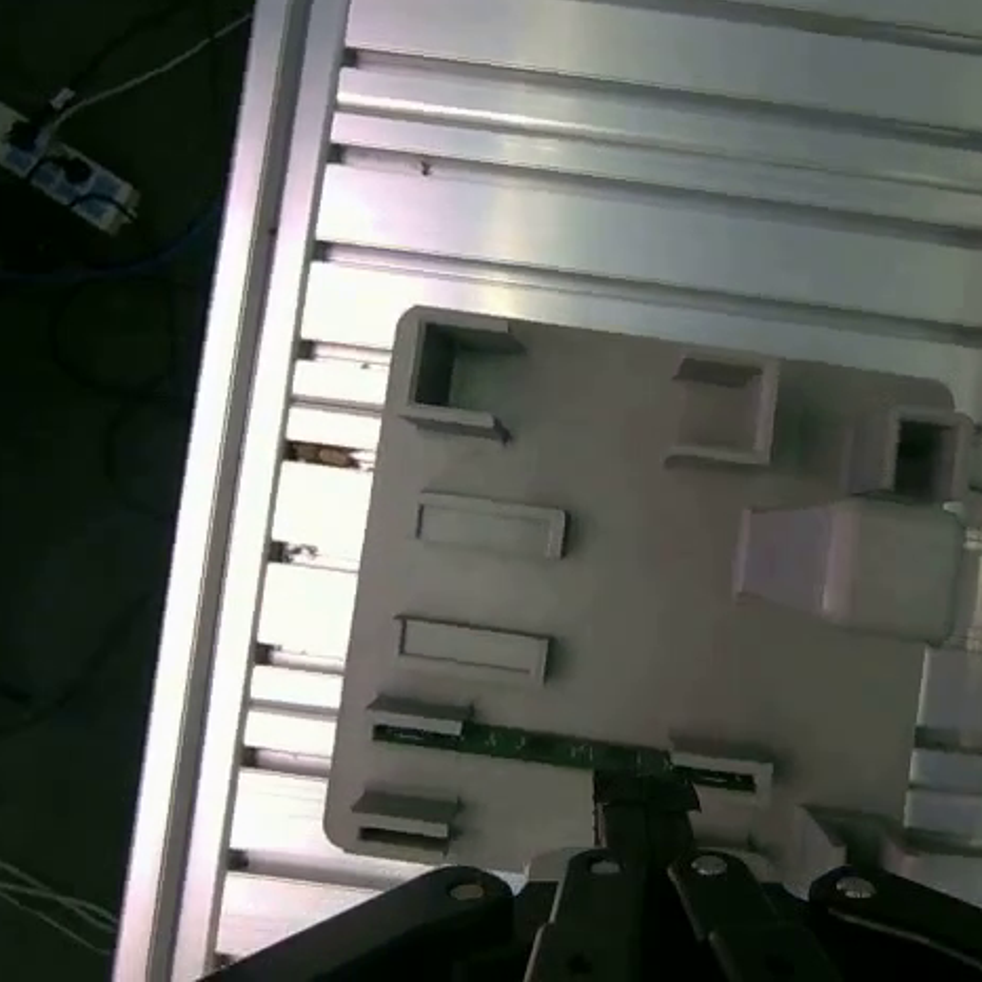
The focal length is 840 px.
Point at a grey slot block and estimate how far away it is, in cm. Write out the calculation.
Position in the image: (523, 529)
Edges: (419, 515), (563, 535)
Size in pixels = sqrt((563 - 419)^2 + (535 - 515)^2) = 145 px
True size: about 5.4 cm
Distance from the camera = focal length * true size / size in pixels = 840 * 5.4 / 145 = 31.3 cm
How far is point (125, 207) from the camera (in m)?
1.141
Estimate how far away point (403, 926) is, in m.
0.100
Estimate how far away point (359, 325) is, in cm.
32.7
